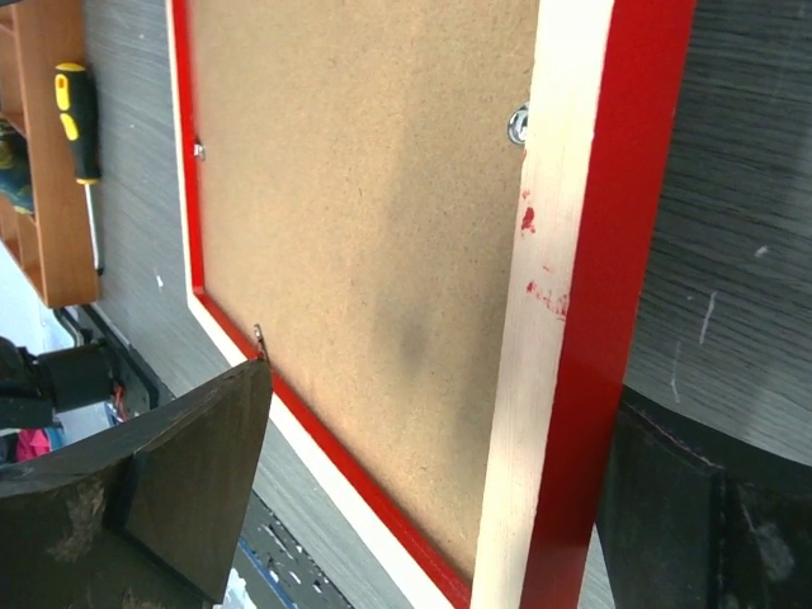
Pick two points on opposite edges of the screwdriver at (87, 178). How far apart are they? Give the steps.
Actual size ≈ 20.1 cm
Endpoints: (71, 63), (101, 272)
Size in the image = √((101 − 71)² + (272 − 63)²) = 211 px
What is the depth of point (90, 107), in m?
0.479
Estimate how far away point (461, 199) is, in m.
0.151
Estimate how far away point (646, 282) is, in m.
0.178
